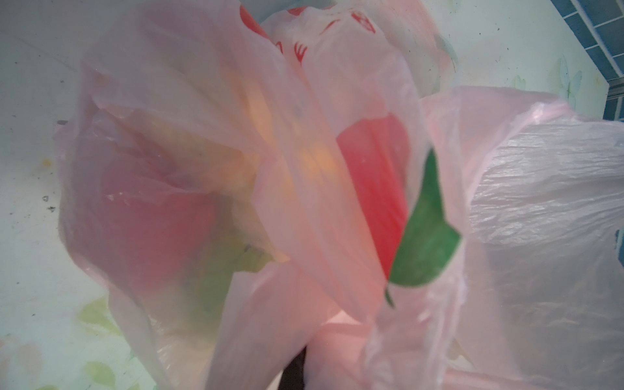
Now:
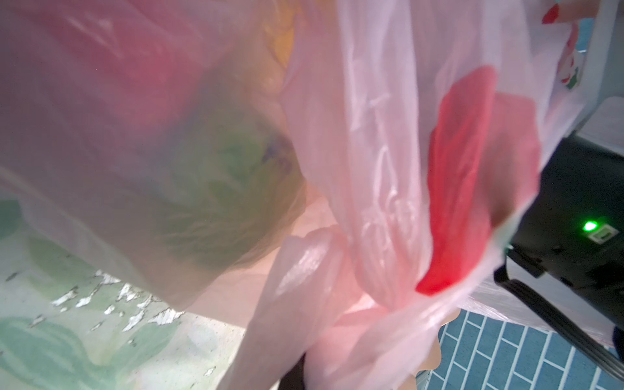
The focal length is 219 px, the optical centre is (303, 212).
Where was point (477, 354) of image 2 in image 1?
out of view
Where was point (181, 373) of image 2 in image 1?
out of view
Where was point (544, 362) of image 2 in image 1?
out of view
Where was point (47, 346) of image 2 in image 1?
out of view
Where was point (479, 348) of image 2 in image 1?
out of view
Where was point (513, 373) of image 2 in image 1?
out of view
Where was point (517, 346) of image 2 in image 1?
out of view
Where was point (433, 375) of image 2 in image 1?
out of view
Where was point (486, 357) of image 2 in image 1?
out of view
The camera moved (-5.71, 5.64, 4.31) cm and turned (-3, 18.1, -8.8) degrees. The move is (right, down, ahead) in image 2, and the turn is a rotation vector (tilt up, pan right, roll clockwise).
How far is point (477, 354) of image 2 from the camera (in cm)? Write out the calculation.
Same point in image 1: out of view, so can't triangulate
Depth: about 66.2 cm
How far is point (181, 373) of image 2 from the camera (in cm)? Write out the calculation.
Same point in image 1: out of view, so can't triangulate
Depth: about 15.2 cm
